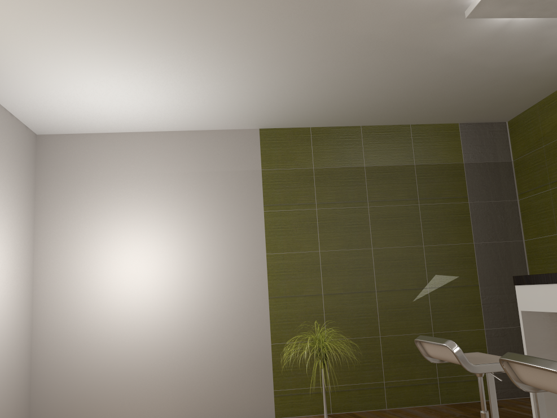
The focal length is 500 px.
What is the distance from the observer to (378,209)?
16.3 ft

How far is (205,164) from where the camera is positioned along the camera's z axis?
16.1ft

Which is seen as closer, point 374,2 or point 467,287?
point 374,2

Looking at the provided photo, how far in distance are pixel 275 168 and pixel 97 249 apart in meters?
1.85

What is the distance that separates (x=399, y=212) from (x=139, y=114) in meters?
2.65

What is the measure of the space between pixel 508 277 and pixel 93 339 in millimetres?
4007

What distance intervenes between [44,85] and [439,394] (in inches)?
170

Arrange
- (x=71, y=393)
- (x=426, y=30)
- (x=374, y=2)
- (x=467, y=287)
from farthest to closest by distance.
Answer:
(x=467, y=287)
(x=71, y=393)
(x=426, y=30)
(x=374, y=2)

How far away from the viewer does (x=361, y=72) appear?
3843mm

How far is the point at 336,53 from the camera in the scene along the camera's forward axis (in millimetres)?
3519

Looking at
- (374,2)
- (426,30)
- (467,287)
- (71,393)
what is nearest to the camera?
(374,2)

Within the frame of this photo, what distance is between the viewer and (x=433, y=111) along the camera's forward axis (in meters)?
4.82

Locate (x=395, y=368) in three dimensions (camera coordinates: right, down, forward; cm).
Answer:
(110, 150, 472)

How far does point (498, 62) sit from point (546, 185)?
58.4 inches

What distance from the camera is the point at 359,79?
13.1 ft

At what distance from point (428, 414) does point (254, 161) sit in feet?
9.20

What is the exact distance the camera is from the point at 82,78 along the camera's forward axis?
3664mm

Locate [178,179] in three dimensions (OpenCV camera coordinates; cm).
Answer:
(-97, -28, 484)

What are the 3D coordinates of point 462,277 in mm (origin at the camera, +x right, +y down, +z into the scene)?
(1813, 670, 4932)

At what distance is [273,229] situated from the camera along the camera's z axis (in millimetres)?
4844

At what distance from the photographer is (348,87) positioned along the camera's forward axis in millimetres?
4118

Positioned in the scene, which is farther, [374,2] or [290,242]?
[290,242]

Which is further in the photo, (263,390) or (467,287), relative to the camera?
(467,287)
